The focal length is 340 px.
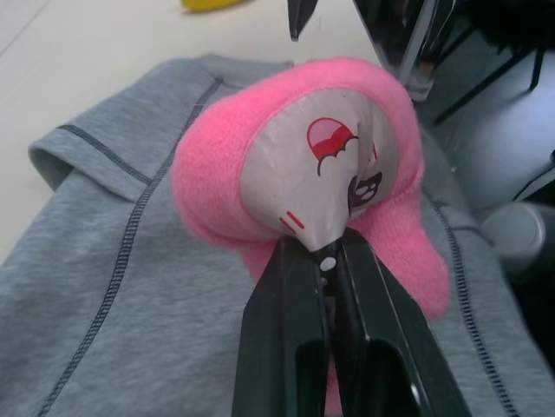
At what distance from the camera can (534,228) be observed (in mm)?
313

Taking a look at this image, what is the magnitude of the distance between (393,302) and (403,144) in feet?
0.152

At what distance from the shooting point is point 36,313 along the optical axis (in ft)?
0.468

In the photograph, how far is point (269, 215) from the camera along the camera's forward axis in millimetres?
77

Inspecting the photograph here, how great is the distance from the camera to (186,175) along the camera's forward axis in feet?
0.263

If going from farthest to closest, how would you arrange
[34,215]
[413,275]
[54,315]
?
[34,215]
[54,315]
[413,275]

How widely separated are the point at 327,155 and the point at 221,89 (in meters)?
0.199

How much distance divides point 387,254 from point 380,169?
1.09 inches

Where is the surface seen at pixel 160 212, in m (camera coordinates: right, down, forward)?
(-0.065, 0.001, 0.190)

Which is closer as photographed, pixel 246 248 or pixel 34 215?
pixel 246 248

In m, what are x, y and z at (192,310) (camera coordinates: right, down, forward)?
(-0.041, 0.048, 0.162)

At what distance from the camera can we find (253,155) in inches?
2.98

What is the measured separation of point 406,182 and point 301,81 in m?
0.042

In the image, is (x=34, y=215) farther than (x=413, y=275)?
Yes

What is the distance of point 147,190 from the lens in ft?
0.642

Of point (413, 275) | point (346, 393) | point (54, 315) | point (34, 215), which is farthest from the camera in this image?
point (34, 215)

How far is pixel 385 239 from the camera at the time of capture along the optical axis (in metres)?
0.102

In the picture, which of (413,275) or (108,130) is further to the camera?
(108,130)

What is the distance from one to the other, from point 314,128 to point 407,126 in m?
0.030

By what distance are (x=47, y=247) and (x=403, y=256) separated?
0.154 metres

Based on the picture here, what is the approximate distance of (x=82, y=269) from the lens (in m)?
0.161

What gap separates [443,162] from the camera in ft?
0.800

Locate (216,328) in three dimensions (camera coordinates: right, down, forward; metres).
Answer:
(-0.028, 0.055, 0.158)
